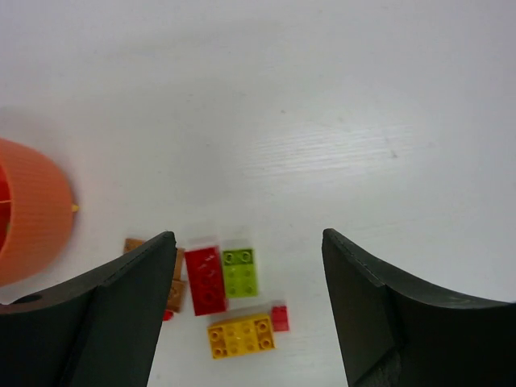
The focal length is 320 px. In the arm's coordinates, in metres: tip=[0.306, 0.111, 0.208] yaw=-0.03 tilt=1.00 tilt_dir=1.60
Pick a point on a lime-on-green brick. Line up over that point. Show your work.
Lime-on-green brick: pixel (240, 284)
Spot straight below the gripper: (272, 235)
Error right in the image ~ -0.031 m
Error up in the image ~ -0.047 m
Image right, in the arm's axes = (cos(yaw), sin(yaw)) = (cos(-0.03), sin(-0.03)) = (1.000, -0.030)
Image up, in the arm's axes = (-sin(yaw), cos(yaw)) = (0.030, 1.000)
Move = error right * image right + error up * image up = -0.031 * (1.000, -0.030) + (-0.047) * (0.030, 1.000) = (-0.032, -0.046) m
Goal = tip + move = (0.306, 0.111) + (-0.032, -0.046) = (0.274, 0.065) m
Length of the move = sqrt((-0.032)**2 + (-0.046)**2) = 0.056 m
Already lined up (within 0.02 m)? 0.056 >= 0.02, so no
